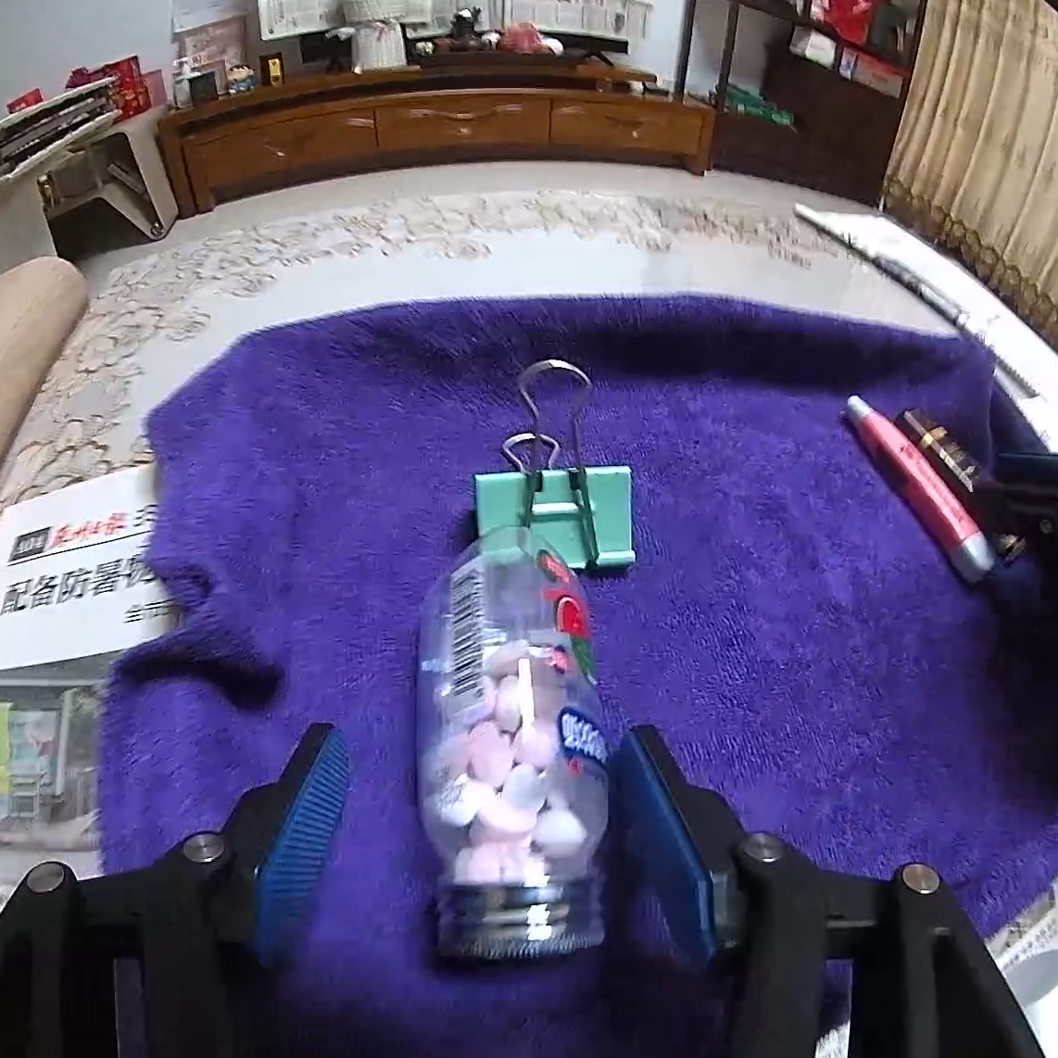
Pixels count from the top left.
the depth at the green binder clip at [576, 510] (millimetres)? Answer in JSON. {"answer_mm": 143}
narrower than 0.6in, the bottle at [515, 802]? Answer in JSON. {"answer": false}
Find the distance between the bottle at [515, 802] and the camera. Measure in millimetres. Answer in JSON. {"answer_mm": 89}
